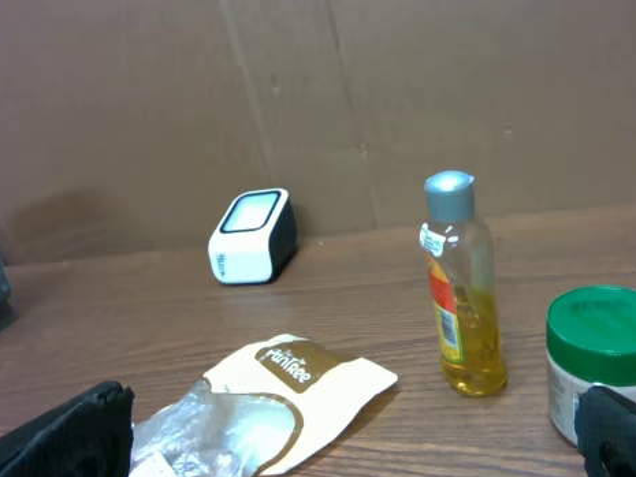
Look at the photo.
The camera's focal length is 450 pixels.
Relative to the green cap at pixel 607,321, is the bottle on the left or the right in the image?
left
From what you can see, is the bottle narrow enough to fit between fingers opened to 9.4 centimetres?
yes
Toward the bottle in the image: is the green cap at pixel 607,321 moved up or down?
up
